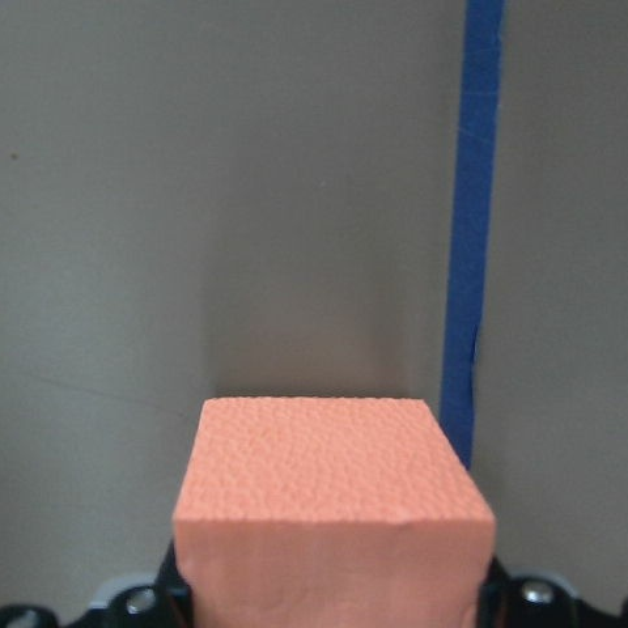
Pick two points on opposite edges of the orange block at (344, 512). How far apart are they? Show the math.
Physical span ≈ 6.0 cm
Endpoints: (174, 512), (491, 512)
Apparent span = 491 - 174 = 317 px
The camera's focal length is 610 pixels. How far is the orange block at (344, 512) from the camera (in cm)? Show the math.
Depth = focal length × physical span / apparent span = 610 × 6.0 / 317 = 11.5 cm
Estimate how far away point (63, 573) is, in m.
0.18
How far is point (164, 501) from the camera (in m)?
0.17
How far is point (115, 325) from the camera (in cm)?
16.5
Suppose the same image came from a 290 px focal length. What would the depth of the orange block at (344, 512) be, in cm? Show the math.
Depth = focal length × physical span / apparent span = 290 × 6.0 / 317 = 5.5 cm
